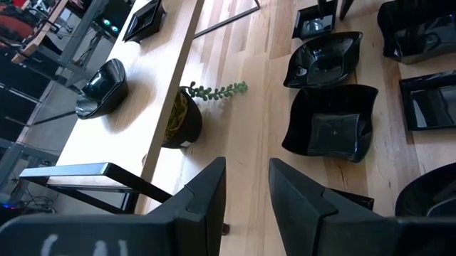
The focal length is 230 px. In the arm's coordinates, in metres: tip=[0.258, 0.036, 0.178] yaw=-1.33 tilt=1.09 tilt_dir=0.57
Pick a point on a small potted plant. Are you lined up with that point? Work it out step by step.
Small potted plant: pixel (187, 113)
Going straight down, the gripper lands at: (331, 240)
Offset right in the picture ≈ -0.160 m
Offset up in the picture ≈ 0.192 m
Picture right, in the arm's axes = (cos(yaw), sin(yaw)) = (cos(-1.33), sin(-1.33)) = (0.238, -0.971)
Picture up, in the arm's axes = (-sin(yaw), cos(yaw)) = (0.971, 0.238)
Move = offset right · picture right + offset up · picture up = -0.160 · (0.238, -0.971) + 0.192 · (0.971, 0.238) = (0.148, 0.201) m
Target = tip + move = (0.258, 0.036) + (0.148, 0.201) = (0.406, 0.237) m
Length of the move = √(0.148² + 0.201²) = 0.250 m
Lined up (within 0.02 m)? 0.250 ≥ 0.02, so no
